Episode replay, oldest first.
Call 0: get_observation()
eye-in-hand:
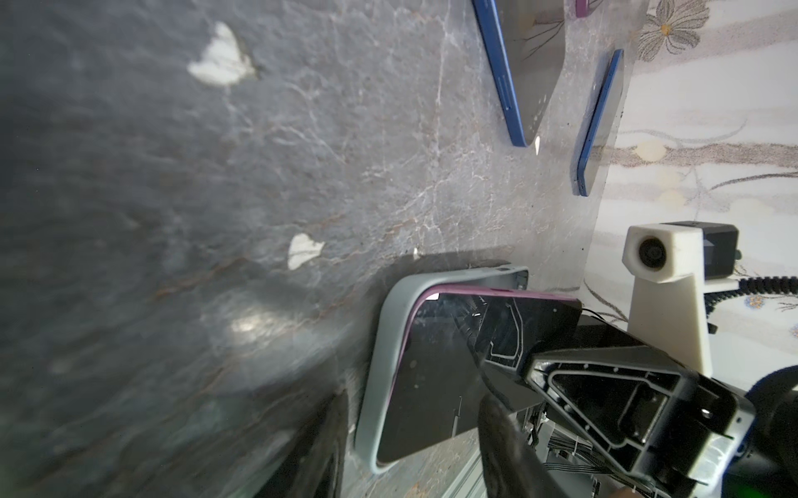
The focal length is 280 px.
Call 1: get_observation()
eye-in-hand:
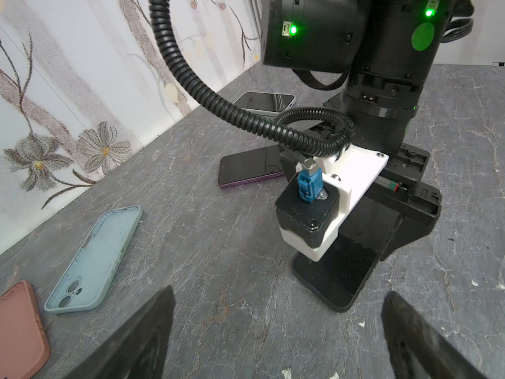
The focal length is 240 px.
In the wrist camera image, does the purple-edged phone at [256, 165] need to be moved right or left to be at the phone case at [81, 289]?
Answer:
Left
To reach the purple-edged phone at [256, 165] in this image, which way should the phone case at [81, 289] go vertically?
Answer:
Up
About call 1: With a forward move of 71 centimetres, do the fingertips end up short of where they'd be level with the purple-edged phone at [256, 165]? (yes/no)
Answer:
No
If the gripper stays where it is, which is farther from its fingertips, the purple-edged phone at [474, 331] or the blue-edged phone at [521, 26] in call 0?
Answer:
The blue-edged phone
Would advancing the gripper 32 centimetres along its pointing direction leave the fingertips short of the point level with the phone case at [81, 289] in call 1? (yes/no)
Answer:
No
